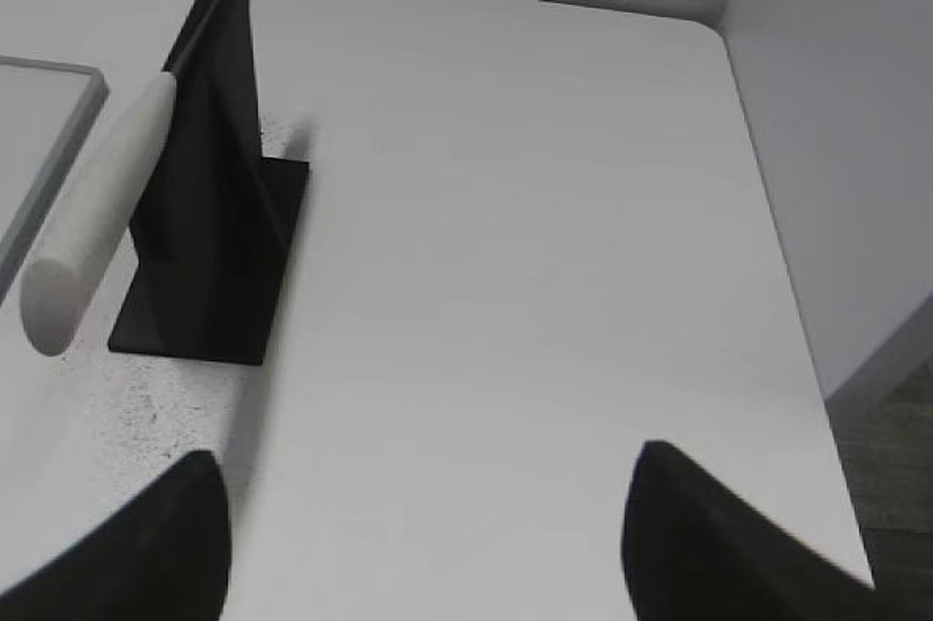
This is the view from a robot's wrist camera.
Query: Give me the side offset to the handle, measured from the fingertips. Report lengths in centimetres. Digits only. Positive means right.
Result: -10.9
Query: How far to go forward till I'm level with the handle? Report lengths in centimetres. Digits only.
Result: 14.0
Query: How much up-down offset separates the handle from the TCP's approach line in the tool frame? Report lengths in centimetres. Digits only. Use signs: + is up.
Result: 0.2
